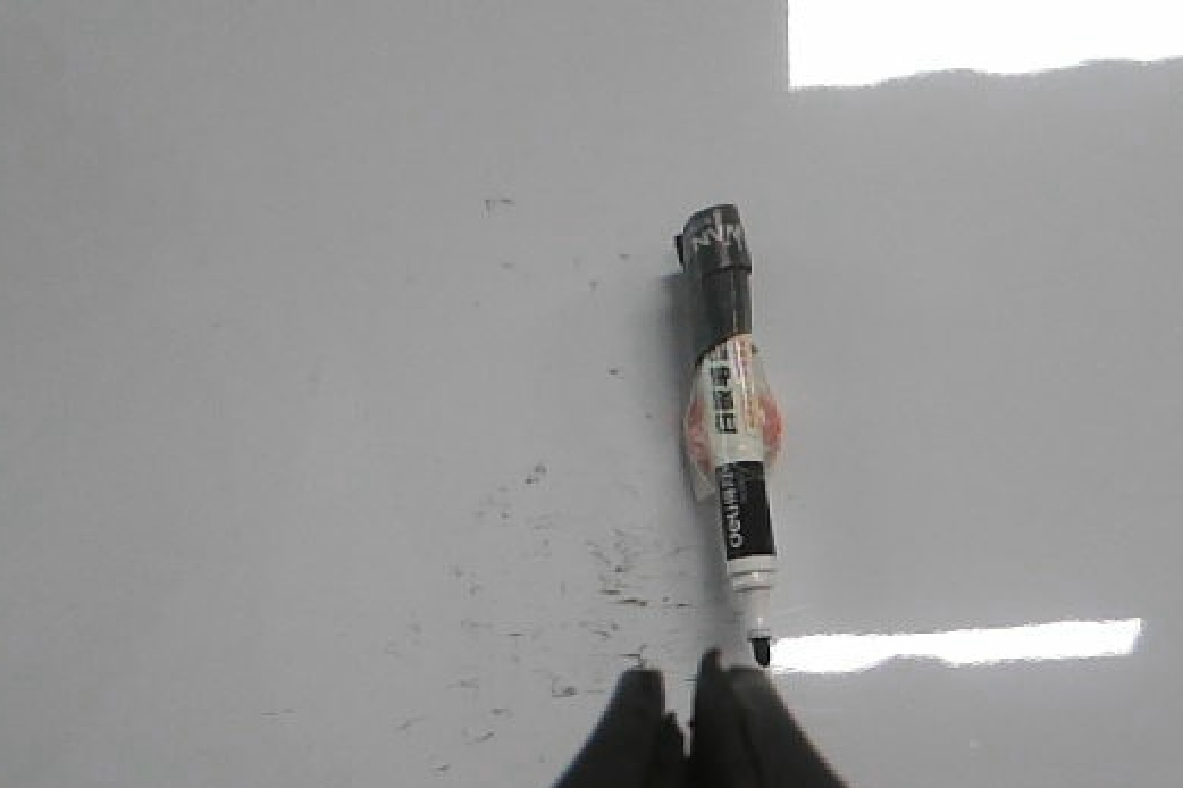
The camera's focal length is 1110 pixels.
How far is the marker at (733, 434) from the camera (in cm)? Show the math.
Physical span ≈ 12.2 cm
Edges: (720, 205), (744, 622)
Span in the image = √((744 − 720)² + (622 − 205)²) = 418 px
Distance = focal length × physical span ÷ span in the image = 1110 × 12.2 ÷ 418 = 32.4 cm
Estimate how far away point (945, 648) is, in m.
0.335
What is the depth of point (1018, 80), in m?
0.371
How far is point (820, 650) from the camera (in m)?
0.335
